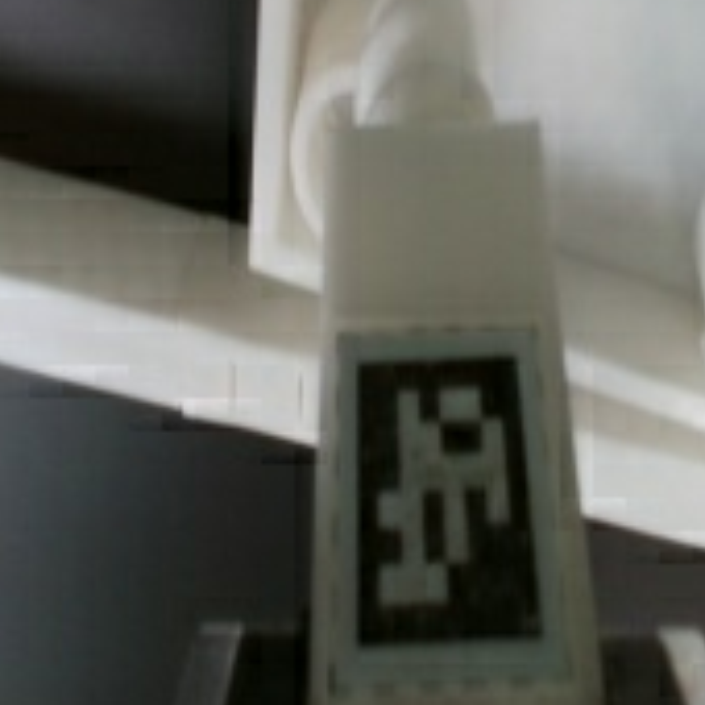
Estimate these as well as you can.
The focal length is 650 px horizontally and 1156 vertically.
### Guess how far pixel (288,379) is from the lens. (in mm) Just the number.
193

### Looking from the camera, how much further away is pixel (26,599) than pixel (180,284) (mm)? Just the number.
113

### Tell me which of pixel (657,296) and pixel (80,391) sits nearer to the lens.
pixel (657,296)

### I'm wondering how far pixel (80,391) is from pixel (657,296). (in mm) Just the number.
203

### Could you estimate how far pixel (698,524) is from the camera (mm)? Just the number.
198

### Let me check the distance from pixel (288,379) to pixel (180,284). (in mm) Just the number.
36

